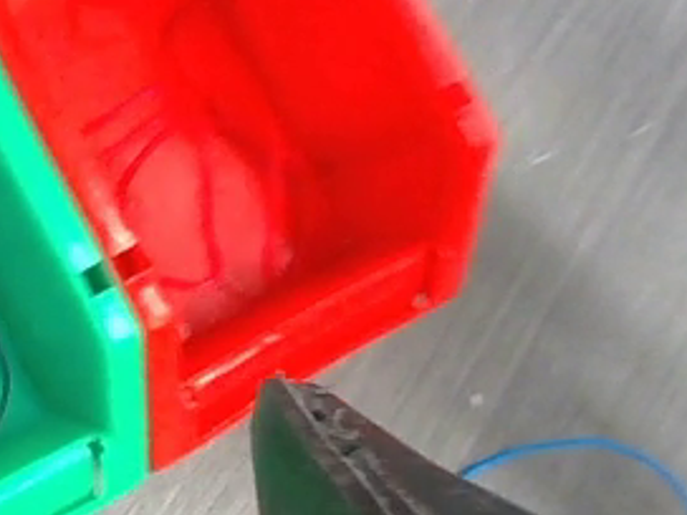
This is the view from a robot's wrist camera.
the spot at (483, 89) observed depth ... 43 centimetres
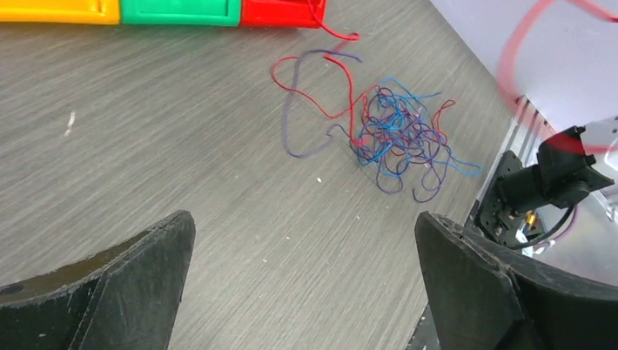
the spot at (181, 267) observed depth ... 13 centimetres
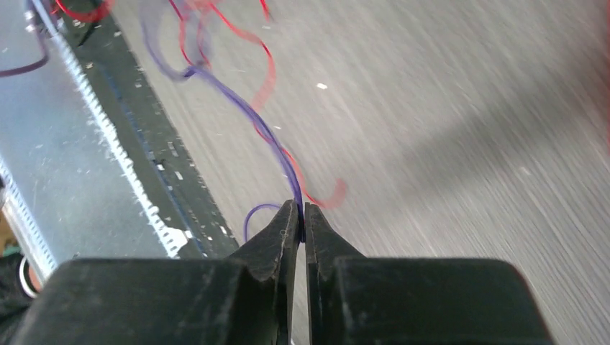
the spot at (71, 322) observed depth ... 3 centimetres
